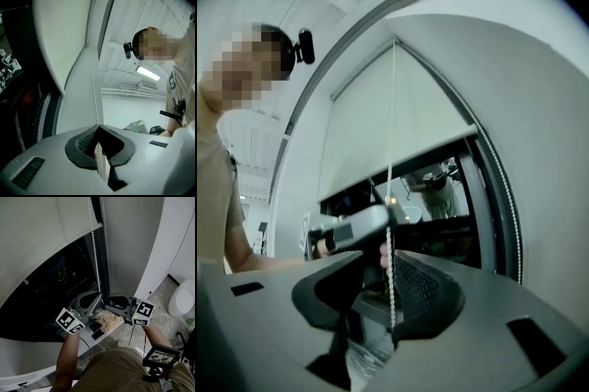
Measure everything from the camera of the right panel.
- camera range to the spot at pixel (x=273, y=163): 168.7 cm
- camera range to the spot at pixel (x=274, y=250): 35.3 cm
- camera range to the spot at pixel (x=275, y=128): 105.0 cm
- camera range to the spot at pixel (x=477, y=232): 23.2 cm
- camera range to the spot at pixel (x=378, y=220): 10.8 cm
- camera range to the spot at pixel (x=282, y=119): 96.1 cm
